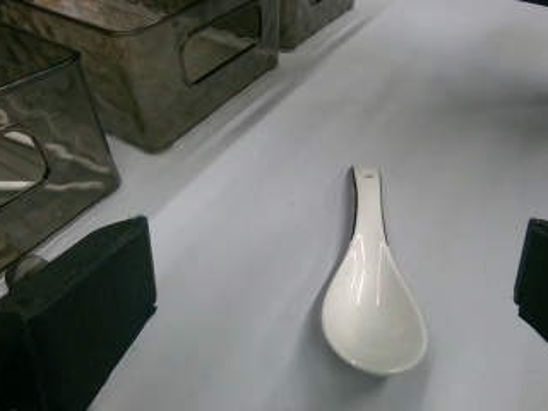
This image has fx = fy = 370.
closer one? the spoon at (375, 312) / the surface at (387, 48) The spoon at (375, 312).
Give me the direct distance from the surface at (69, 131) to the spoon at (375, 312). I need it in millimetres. Approx. 164 millimetres.
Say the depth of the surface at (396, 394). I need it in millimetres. Approx. 147 millimetres.
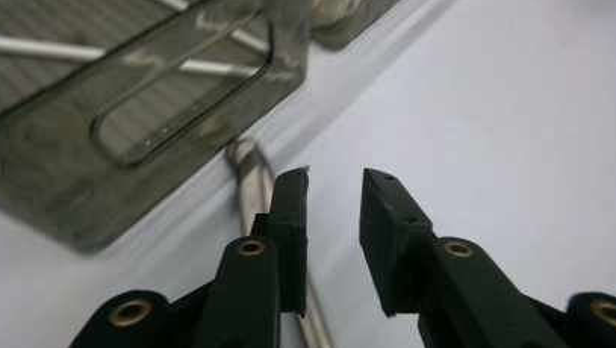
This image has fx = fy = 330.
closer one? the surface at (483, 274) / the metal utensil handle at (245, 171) The surface at (483, 274).
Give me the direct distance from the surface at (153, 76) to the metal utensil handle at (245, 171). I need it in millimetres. Approx. 66 millimetres.
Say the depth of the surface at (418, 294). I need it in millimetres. Approx. 78 millimetres.
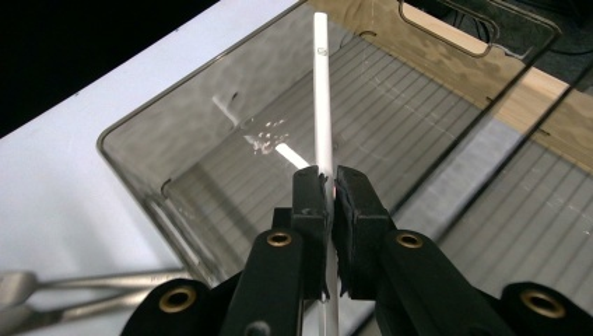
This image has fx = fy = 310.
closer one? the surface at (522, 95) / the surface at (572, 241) The surface at (572, 241).
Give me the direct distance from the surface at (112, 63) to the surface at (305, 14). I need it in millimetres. Approx. 242 millimetres.
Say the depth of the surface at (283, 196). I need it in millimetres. Approx. 237 millimetres.
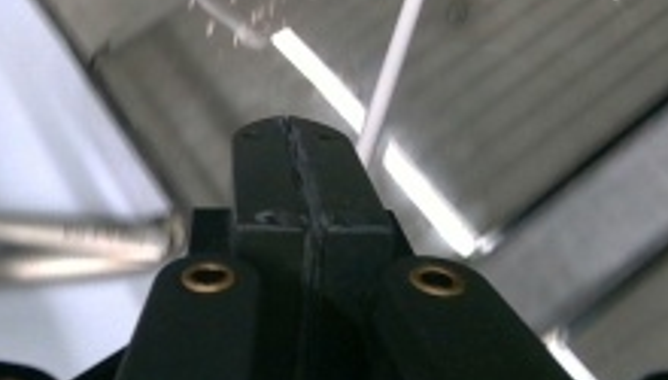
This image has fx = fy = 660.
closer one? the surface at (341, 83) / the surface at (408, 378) The surface at (408, 378).
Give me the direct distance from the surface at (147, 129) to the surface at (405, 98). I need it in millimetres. Approx. 97 millimetres.
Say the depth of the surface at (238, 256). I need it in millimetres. Approx. 80 millimetres.
